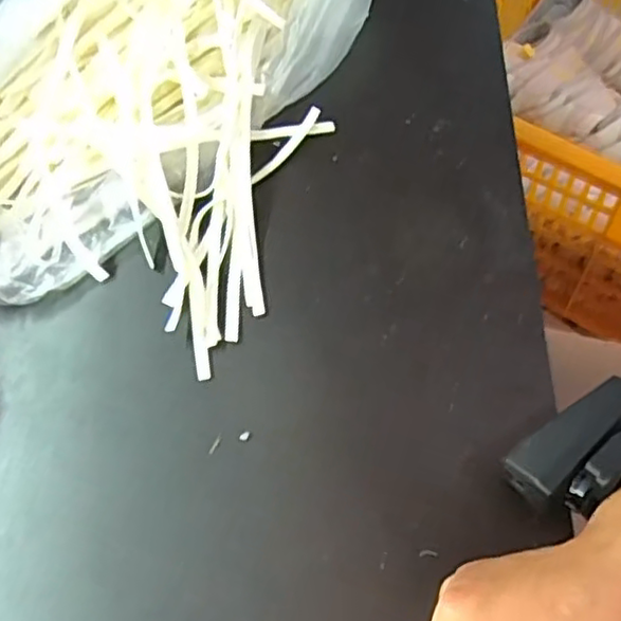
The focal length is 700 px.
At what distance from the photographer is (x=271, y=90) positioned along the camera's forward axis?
1.443 ft

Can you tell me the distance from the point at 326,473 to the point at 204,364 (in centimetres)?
9.0

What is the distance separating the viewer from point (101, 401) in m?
0.39

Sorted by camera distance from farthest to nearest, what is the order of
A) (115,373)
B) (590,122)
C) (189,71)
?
(590,122) → (189,71) → (115,373)

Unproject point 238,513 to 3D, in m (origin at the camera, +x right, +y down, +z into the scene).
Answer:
(-0.035, 0.102, 0.363)

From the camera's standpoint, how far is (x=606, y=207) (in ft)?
1.97

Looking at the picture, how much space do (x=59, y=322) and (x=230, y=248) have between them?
105mm

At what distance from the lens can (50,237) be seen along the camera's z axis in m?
0.43

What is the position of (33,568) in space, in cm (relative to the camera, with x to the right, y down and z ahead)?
(-13.3, 12.6, 36.4)

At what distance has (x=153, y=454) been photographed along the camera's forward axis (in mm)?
377

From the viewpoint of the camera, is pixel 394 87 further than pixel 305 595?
Yes

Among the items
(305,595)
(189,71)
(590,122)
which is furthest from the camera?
(590,122)

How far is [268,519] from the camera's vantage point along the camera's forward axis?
36.1 centimetres

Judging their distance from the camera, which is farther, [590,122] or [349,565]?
[590,122]

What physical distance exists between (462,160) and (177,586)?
0.28m

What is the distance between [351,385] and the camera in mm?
386

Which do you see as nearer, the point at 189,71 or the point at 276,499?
the point at 276,499

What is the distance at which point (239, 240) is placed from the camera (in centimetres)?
41.6

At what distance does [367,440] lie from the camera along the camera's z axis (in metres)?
0.37

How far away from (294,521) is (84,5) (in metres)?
0.33

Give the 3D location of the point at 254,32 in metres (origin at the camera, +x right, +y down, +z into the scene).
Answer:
(-0.034, -0.177, 0.454)

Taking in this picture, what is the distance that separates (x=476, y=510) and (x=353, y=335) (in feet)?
0.38

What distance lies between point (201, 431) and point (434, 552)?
0.445 ft
